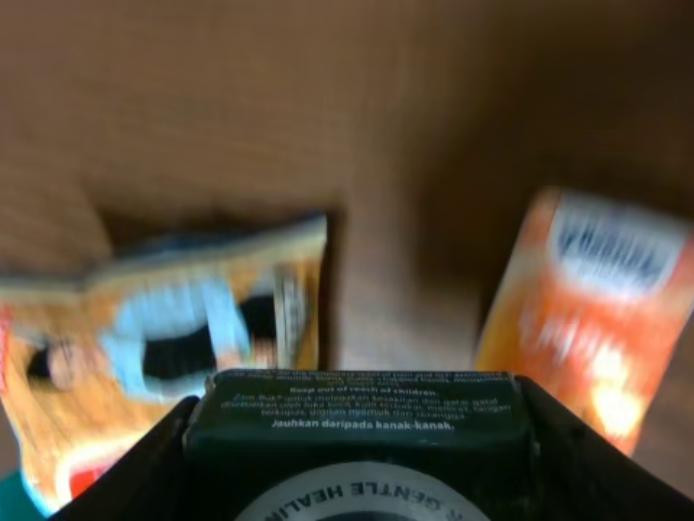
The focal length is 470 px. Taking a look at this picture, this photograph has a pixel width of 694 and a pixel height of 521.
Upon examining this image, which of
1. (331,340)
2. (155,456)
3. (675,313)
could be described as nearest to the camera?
(155,456)

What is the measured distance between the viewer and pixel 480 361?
6.06 inches

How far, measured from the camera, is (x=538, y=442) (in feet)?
0.24

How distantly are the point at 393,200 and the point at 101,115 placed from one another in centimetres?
13.6

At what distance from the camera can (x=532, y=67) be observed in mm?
163

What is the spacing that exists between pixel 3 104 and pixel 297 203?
0.15 meters

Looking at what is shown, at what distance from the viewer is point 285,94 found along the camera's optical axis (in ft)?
0.60

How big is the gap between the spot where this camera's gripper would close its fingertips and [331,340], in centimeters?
9.5

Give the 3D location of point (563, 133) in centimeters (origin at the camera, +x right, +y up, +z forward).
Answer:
(7.5, 4.4, 16.3)

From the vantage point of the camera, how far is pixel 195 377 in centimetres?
15.1

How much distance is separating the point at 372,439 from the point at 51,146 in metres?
0.22

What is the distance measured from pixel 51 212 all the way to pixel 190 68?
9.6 centimetres

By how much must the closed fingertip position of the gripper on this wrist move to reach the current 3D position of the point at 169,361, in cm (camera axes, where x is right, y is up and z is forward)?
(-5.6, 0.2, 5.5)

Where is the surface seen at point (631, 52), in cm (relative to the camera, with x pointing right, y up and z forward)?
(9.5, 6.9, 15.5)

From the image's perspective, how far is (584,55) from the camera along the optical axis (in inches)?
6.25

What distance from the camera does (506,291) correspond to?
0.498ft

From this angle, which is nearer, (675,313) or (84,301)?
(675,313)

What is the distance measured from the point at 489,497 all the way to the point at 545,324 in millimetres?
86

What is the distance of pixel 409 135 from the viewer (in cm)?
17.5

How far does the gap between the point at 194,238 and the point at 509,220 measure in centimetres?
12.8

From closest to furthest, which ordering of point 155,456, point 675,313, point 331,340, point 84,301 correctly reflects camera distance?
point 155,456
point 675,313
point 84,301
point 331,340

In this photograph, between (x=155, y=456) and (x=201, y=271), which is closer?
(x=155, y=456)

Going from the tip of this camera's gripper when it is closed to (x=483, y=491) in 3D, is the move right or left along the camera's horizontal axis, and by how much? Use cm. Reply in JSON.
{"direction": "right", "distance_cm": 2.1}

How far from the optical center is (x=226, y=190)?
0.640ft

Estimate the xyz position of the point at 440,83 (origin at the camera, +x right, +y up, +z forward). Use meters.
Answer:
(0.034, 0.065, 0.171)

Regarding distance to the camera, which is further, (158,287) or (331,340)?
(331,340)

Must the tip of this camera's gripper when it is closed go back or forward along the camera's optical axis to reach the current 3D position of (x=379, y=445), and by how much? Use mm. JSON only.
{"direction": "back", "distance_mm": 28}
